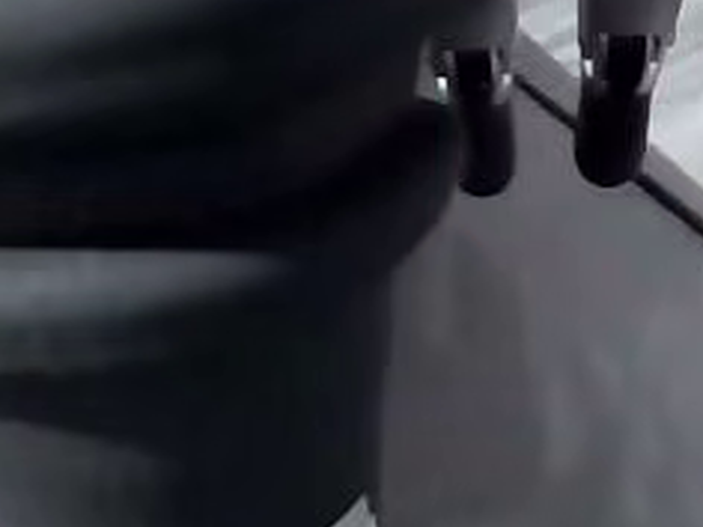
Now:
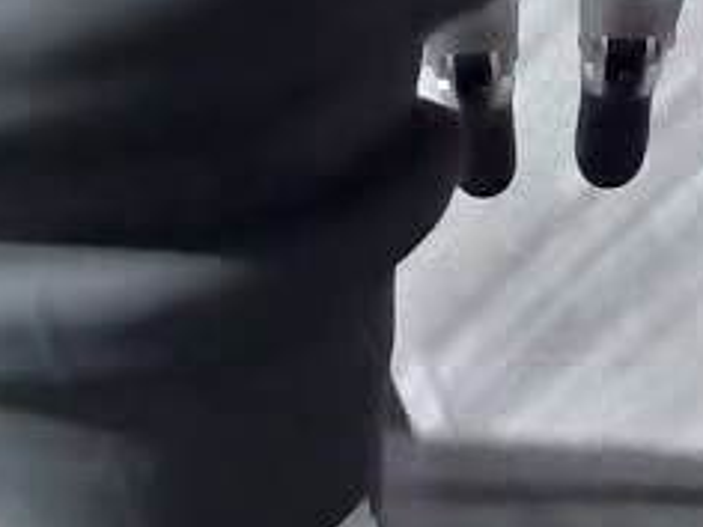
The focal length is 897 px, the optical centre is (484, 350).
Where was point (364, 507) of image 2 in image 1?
on the gripper
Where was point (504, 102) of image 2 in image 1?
on the gripper
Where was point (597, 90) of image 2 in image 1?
on the gripper
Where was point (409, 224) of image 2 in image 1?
on the gripper
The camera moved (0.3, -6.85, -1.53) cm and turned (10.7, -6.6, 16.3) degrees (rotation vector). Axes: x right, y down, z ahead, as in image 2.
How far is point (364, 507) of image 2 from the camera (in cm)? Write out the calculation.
Match in image 1: it moves with the camera, so can't triangulate
Estimated depth: about 7.4 cm
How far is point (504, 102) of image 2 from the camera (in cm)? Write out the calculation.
Match in image 1: it moves with the camera, so can't triangulate
Estimated depth: about 16.7 cm
